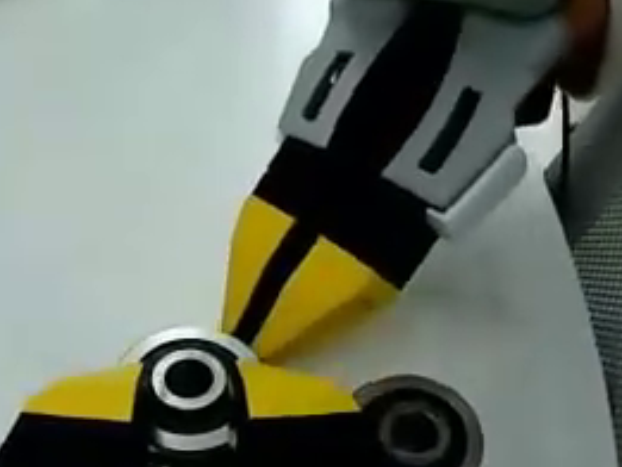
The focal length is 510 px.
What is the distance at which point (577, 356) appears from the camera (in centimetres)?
17.1

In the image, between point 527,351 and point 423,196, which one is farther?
point 527,351

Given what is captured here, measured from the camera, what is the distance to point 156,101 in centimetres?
29.0

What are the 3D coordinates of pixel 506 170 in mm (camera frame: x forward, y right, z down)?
(132, 55, -15)

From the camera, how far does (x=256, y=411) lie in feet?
0.30

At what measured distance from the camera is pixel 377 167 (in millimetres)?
149

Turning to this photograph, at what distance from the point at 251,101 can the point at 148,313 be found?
0.569ft

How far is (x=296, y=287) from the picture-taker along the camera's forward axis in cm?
14.7

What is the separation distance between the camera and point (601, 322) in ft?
0.70

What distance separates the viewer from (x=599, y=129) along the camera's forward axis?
247 millimetres

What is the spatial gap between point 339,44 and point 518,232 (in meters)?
0.13

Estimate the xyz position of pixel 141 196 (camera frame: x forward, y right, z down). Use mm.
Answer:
(217, -76, -16)

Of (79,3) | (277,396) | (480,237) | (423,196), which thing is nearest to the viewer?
(277,396)

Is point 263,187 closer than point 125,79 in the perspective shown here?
Yes

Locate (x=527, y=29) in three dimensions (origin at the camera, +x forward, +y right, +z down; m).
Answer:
(0.129, 0.066, -0.055)

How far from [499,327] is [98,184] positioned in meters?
0.18

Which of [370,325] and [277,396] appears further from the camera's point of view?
[370,325]

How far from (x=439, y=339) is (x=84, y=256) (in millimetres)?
137

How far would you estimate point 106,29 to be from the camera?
0.39 metres

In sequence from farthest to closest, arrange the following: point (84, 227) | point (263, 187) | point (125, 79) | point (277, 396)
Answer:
point (125, 79)
point (84, 227)
point (263, 187)
point (277, 396)

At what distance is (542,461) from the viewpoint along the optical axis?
0.451 ft

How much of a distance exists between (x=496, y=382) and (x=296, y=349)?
0.07 m

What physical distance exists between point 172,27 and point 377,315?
33.6 cm
